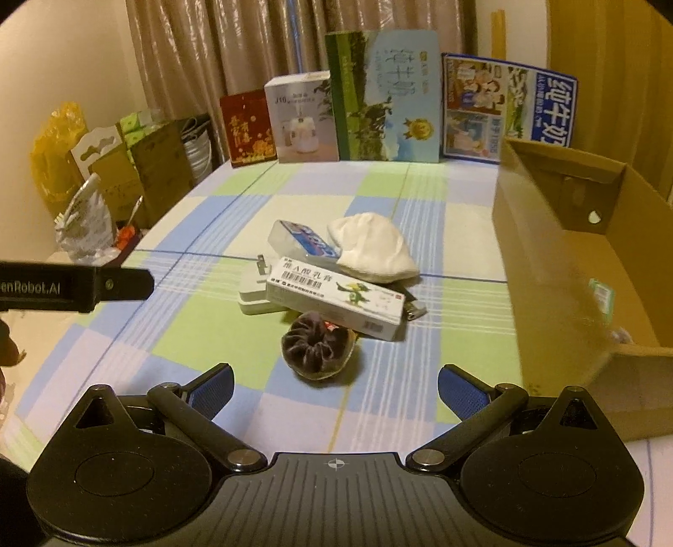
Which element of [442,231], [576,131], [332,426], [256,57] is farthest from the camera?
[256,57]

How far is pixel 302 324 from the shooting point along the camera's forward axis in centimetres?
27.0

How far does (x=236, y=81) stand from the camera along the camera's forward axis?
128.9 centimetres

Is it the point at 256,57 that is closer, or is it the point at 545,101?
the point at 545,101

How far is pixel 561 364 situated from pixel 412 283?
0.200m

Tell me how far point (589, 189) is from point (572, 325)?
12.77 inches

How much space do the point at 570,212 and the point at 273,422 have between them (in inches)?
18.59

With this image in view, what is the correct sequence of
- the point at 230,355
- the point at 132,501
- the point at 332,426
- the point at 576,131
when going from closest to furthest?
the point at 132,501
the point at 332,426
the point at 230,355
the point at 576,131

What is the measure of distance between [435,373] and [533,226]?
0.514 ft

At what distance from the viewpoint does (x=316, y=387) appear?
0.262 metres

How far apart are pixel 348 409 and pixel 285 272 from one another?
13.7 centimetres

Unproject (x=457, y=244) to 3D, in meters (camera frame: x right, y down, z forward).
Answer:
(0.156, -0.060, 0.383)

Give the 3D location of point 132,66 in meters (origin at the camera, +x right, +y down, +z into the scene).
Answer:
(-1.261, -1.388, 1.256)

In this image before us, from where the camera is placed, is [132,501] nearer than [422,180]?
Yes

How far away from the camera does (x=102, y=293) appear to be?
0.127m

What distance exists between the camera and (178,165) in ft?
4.030

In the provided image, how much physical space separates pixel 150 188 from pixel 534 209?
1.270m

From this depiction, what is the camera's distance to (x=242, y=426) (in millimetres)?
238

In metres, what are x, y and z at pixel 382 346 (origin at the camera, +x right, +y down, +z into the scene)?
(0.043, 0.051, 0.288)

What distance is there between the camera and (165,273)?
1.342 ft

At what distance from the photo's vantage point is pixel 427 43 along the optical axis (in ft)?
1.319

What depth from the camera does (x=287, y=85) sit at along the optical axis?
0.510 m

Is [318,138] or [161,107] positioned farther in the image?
[161,107]
